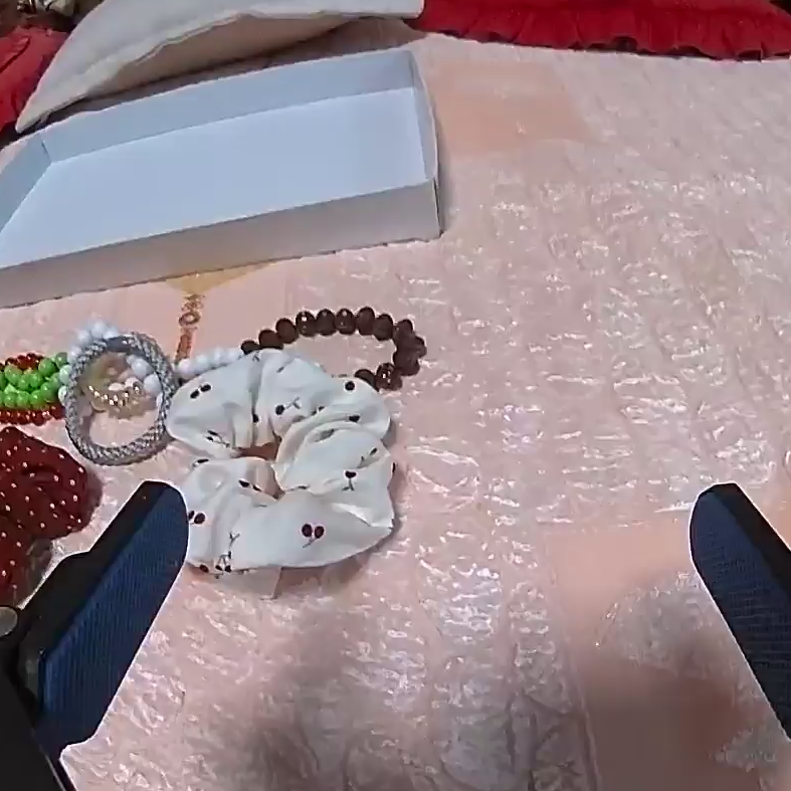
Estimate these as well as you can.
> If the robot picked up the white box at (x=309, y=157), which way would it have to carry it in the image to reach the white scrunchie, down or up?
Down.
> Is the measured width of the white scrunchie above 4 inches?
Nope.
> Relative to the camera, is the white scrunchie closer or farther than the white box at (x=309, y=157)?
Closer.
